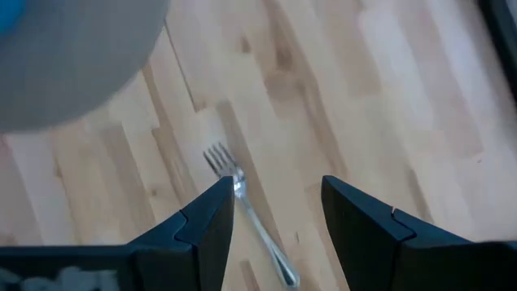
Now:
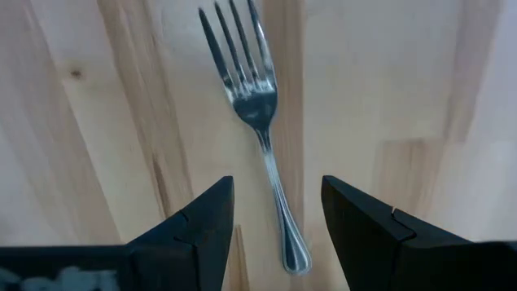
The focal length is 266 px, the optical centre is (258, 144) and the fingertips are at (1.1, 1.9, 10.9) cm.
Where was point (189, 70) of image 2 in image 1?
[202, 177]
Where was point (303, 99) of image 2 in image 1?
[257, 174]
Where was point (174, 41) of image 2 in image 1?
[195, 167]
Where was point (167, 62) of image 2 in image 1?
[193, 177]
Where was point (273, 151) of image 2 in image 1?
[252, 206]
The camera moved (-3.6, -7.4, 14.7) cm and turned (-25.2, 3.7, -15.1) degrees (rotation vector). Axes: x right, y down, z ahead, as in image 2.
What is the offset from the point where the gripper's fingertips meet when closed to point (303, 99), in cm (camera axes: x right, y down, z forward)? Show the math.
In image 1: (257, 174)
Lens distortion: small
Corrected for the turn = (257, 174) rotated by (25.2, -3.7, 15.1) degrees = (247, 51)
Shift in x = 247 - 303 = -56 px
Pixels from centre = 247 - 258 = -11 px
Depth = (focal length × move right - pixels from centre × move ahead) / shift = (266 × (-3.6) - (-11) × 14.7) / (-56) = (-957.6 - (-161.7)) / (-56) = -795.9 / (-56) = 14.2 cm
Right of the camera = (x - centre x) × depth / focal length = (303 - 258) × 14.2 / 266 = 2.4 cm
Down from the camera = (y - centre y) × depth / focal length = (99 - 144) × 14.2 / 266 = -2.4 cm
From the fingertips = (right, down, depth) - fingertips = (2.4, -2.4, 14.2) - (1.1, 1.9, 10.9) = (1.3, -4.3, 3.3) cm
If I closed now, would that point be between the fingertips? no
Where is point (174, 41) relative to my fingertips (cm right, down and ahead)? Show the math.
In image 1: (195, 167)
Lens distortion: small, but the point shifts too little to triangulate reliably
Depth ≈ 13.6 cm
Right of the camera = (x - centre x) × depth / focal length = (174 - 258) × 13.6 / 266 = -4.3 cm
Down from the camera = (y - centre y) × depth / focal length = (41 - 144) × 13.6 / 266 = -5.3 cm
From the fingertips = (right, down, depth) - fingertips = (-4.3, -5.3, 13.6) - (1.1, 1.9, 10.9) = (-5.4, -7.2, 2.7) cm
If I closed now, would that point be between the fingertips? no
